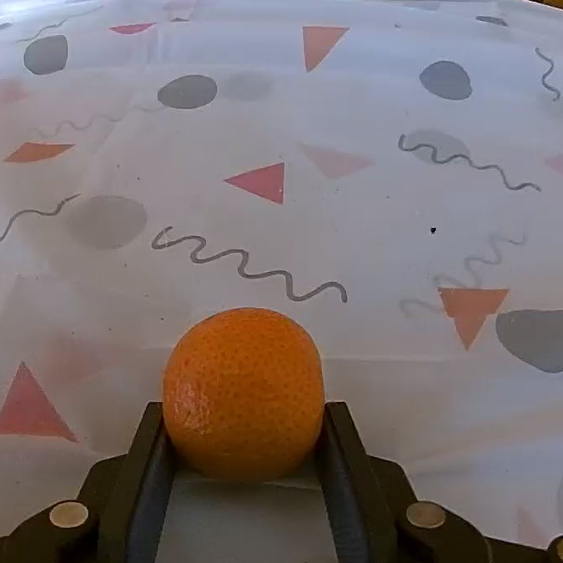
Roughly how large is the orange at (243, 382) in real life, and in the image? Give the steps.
Physical size: about 3.7 cm
Edge pixels: (243, 309), (243, 480)
Size in pixels = 480 - 309 = 171 px
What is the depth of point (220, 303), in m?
0.153
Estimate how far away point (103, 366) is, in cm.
13.6
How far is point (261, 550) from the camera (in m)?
0.101
